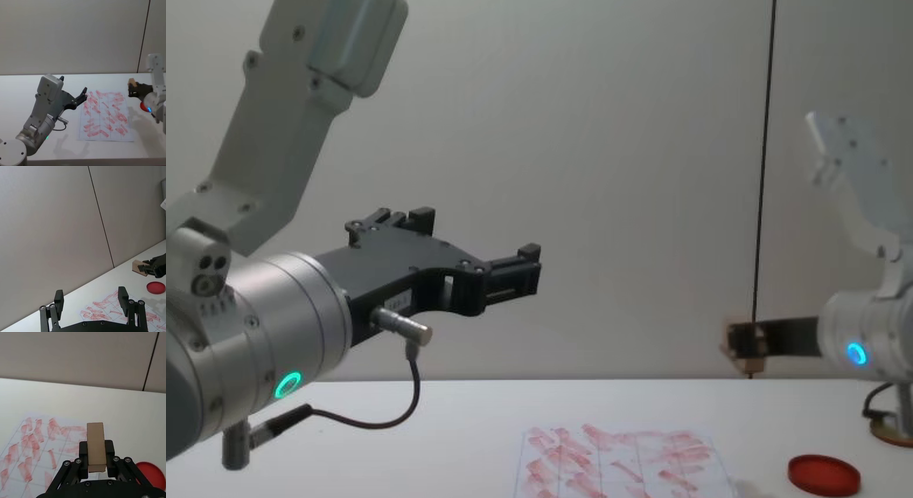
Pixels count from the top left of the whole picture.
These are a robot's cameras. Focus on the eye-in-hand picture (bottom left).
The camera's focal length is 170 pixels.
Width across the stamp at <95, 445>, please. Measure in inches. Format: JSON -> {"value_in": 0.7}
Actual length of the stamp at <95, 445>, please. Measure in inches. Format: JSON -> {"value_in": 1.9}
